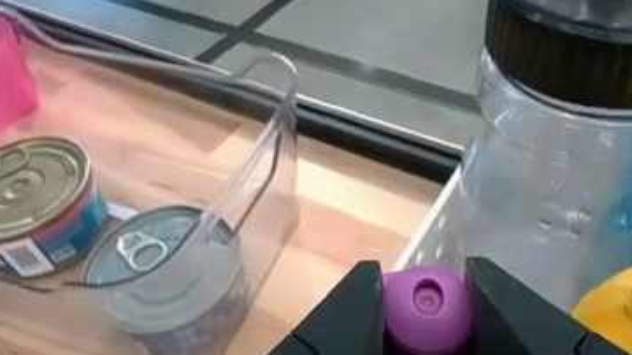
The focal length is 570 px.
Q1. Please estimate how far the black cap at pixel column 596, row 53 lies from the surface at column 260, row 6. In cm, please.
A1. 229.8 cm

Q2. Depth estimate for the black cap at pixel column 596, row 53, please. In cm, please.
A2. 13.8 cm

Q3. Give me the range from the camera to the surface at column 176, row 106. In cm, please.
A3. 48.7 cm

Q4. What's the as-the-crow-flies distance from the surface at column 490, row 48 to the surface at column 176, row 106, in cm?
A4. 36.0 cm

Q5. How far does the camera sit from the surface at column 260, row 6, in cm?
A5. 232.5 cm

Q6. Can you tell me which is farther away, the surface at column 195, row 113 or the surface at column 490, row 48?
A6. the surface at column 195, row 113

